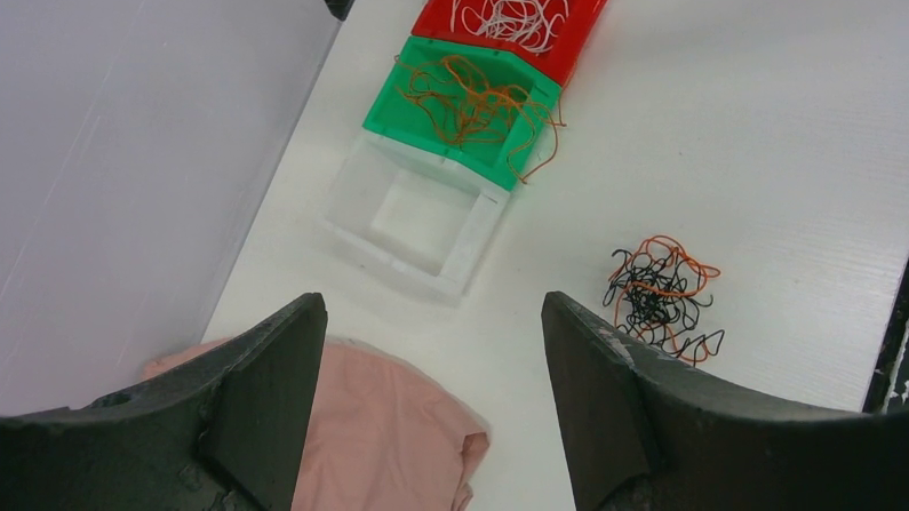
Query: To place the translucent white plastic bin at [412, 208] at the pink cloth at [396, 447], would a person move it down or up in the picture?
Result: down
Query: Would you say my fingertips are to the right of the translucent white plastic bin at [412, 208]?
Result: yes
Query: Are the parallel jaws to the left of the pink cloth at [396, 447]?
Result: no
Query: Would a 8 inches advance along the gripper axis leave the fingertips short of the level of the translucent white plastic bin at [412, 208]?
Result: yes
